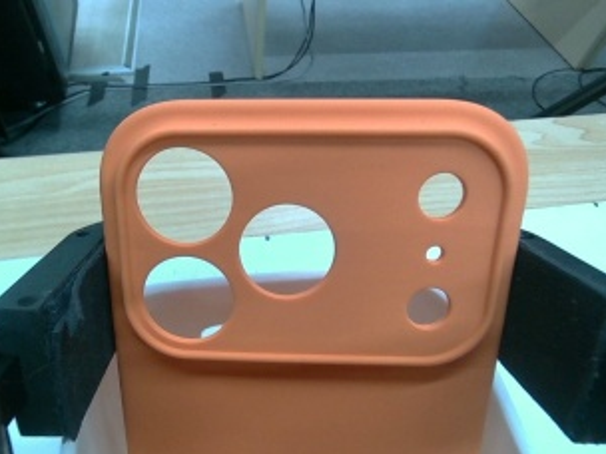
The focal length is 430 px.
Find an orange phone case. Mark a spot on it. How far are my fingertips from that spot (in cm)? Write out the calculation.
Where the fingertips would meet: pixel (290, 263), depth ≈ 11.2 cm
Orange phone case: pixel (331, 389), depth ≈ 8.9 cm
Forward = object depth - fingertip depth = 8.9 - 11.2 = -2.3 cm
Right of the fingertips ≈ 0.6 cm
Down from the fingertips ≈ 2.4 cm
Total distance = √(forward² + right² + down²) = √((-2.3)² + 0.6² + 2.4²) = 3.4 cm
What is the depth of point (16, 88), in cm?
126.4
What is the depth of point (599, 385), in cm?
7.0
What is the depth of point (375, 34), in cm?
166.5
